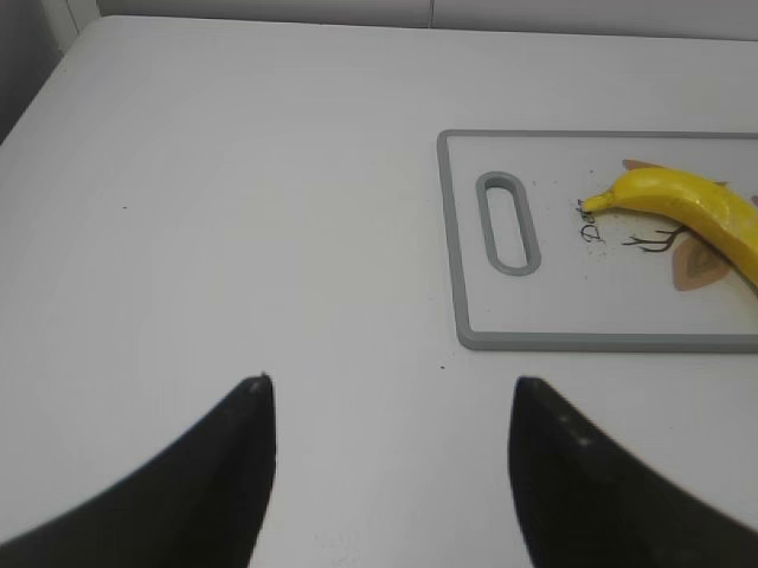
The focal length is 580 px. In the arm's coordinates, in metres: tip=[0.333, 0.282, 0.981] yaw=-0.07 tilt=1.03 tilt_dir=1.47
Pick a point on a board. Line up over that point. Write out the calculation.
Board: pixel (456, 237)
Going straight down, the gripper lands: below the image
Offset right in the image ≈ 0.065 m
Offset up in the image ≈ 0.247 m
Image right, in the arm's axes = (cos(yaw), sin(yaw)) = (cos(-0.07), sin(-0.07)) = (0.998, -0.070)
Image up, in the arm's axes = (-sin(yaw), cos(yaw)) = (0.070, 0.998)
Move = offset right * image right + offset up * image up = 0.065 * (0.998, -0.070) + 0.247 * (0.070, 0.998) = (0.082, 0.242) m
New position = tip + move = (0.333, 0.282) + (0.082, 0.242) = (0.415, 0.524) m
Distance to move = sqrt(0.082^2 + 0.242^2) = 0.256 m
Lined up already (within 0.02 m)? 0.256 >= 0.02, so no
